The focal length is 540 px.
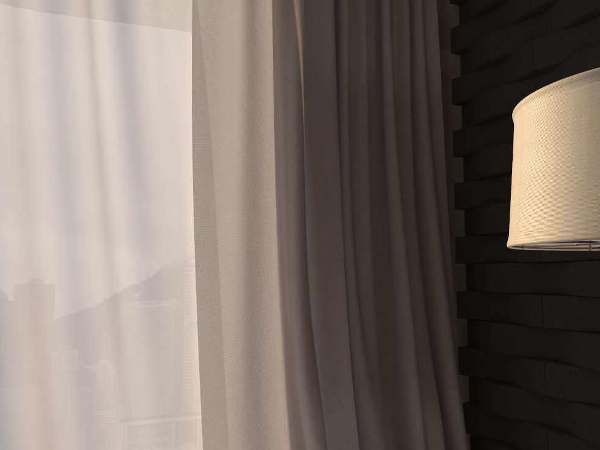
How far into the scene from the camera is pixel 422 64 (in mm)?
2030

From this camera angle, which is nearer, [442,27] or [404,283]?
[404,283]

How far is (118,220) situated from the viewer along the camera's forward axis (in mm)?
1506

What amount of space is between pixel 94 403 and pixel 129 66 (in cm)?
87

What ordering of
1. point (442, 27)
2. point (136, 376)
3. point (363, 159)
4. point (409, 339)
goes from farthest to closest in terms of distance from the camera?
point (442, 27)
point (363, 159)
point (409, 339)
point (136, 376)

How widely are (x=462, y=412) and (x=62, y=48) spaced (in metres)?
1.63

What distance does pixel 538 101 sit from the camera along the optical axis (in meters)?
0.76

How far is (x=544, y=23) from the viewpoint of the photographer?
1636mm

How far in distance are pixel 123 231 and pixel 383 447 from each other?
1000 millimetres

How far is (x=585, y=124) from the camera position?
0.68 meters

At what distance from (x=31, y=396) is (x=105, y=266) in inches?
13.1

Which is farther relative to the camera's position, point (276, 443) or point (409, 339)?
point (409, 339)

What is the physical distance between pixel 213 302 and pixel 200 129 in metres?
0.49

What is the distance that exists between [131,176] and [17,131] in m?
0.28

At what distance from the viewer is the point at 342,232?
5.69ft

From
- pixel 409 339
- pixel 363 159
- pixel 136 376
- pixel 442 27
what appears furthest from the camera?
pixel 442 27

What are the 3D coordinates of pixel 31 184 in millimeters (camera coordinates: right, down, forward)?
(-638, -98, 1378)

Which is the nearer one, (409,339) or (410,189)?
(409,339)

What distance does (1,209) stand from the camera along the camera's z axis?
1.31 metres

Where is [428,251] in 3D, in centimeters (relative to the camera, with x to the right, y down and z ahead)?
(47, 10, 194)

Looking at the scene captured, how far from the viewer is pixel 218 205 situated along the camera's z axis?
1588mm

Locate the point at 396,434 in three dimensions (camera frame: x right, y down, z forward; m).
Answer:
(0.32, 0.70, 1.77)

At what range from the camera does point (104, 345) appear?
1412mm
